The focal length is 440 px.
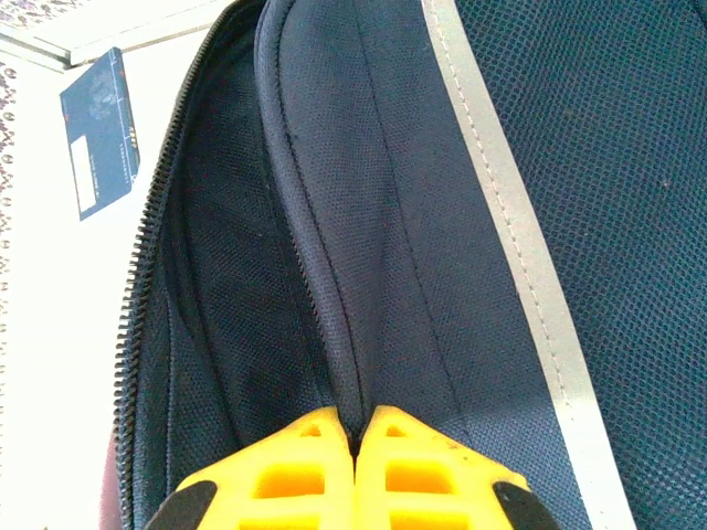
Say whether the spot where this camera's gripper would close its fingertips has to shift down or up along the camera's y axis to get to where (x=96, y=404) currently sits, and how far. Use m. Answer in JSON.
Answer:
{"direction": "down", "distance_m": 0.141}

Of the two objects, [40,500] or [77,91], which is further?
[40,500]

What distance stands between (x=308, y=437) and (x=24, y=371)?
74.4 cm

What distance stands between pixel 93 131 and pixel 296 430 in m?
0.603

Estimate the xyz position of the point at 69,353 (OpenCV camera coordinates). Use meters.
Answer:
(-0.394, 0.117, 0.596)

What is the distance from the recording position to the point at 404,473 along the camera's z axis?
71mm

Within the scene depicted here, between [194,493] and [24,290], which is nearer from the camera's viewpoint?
[194,493]

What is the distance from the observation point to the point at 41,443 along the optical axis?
638 mm

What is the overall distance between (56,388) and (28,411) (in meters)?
0.078

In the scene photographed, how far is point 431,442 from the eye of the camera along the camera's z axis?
7.5cm

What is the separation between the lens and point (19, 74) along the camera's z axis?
60.3cm

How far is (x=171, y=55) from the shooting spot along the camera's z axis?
1.574 feet

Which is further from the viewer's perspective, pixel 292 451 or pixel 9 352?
pixel 9 352

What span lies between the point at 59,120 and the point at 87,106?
8.7 centimetres

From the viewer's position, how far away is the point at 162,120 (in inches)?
19.24

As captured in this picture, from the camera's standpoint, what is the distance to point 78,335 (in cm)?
58.2

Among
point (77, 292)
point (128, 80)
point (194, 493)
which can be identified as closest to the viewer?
point (194, 493)

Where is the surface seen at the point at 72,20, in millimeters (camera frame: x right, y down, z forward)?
(-352, -312, 539)

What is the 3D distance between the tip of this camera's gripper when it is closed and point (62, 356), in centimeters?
66.2

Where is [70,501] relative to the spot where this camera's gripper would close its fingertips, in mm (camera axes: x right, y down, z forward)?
(-393, 286, 502)

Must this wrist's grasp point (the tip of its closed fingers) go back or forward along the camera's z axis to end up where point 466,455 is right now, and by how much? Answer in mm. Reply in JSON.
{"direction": "back", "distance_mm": 23}

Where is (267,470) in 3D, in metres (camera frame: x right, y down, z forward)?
(-0.014, 0.032, 0.069)

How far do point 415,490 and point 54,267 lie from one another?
2.291 ft

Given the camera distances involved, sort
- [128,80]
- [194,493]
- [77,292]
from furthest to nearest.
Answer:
[77,292] → [128,80] → [194,493]

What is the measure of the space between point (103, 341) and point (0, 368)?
0.646 feet

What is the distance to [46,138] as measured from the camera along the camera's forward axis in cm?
62.6

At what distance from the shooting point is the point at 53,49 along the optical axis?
2.002 ft
